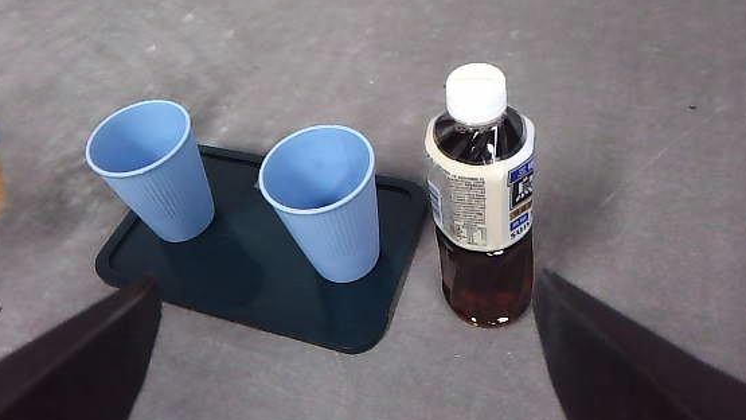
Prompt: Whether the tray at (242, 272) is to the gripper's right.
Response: no

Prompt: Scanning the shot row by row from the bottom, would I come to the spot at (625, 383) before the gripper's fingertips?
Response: Yes.

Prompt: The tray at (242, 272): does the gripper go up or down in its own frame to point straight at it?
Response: In the gripper's frame, the vertical direction toward the tray at (242, 272) is down.

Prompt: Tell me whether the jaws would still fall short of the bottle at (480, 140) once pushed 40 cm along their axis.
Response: no

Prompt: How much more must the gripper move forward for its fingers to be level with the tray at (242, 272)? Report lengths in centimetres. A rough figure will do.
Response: Still 32 cm.

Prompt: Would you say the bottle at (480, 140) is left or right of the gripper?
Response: Right!

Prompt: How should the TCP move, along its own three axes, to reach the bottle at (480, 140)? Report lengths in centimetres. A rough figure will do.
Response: Move the gripper 7 cm to the right, 4 cm down and 19 cm forward.

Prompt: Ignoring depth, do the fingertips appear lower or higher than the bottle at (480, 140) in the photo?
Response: In the photo, the fingertips appear lower than the bottle at (480, 140).

